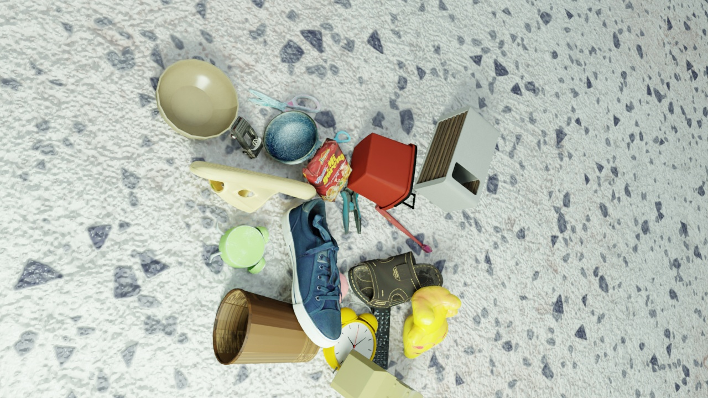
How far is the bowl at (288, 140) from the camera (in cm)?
105.1
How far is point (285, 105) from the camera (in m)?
1.08
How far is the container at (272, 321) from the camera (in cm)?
94.1
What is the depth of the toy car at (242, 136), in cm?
99.9
